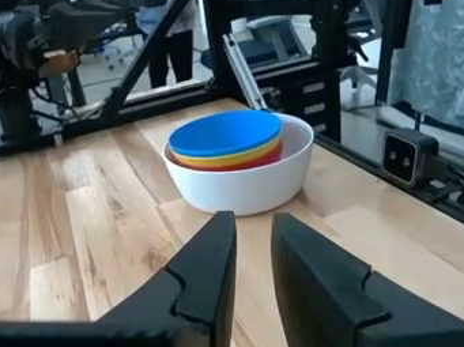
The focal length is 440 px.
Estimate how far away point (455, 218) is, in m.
0.390
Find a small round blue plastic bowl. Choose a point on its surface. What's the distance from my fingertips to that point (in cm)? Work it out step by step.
Where the fingertips would meet: pixel (257, 241), depth ≈ 11.0 cm
Small round blue plastic bowl: pixel (227, 132), depth ≈ 52.0 cm
Ahead = object depth - fingertip depth = 52.0 - 11.0 = 41.0 cm
Right of the fingertips ≈ 0.3 cm
Down from the fingertips ≈ -5.6 cm
Distance = √(ahead² + right² + down²) = √(41.0² + 0.3² + (-5.6)²) = 41.4 cm
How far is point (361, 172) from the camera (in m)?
0.489
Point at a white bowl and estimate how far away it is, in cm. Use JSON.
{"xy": [248, 192], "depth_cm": 41.8}
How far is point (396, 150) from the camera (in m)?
0.437
